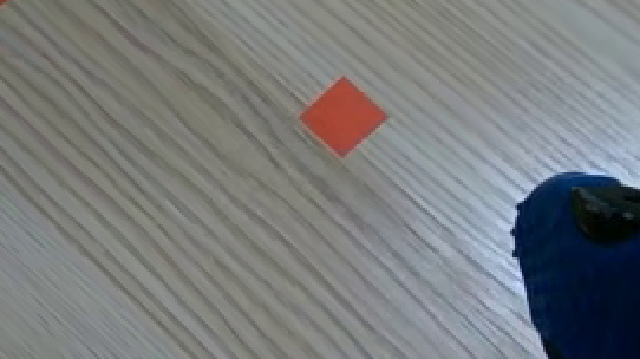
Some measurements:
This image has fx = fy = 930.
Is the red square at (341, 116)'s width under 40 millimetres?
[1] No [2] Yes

2

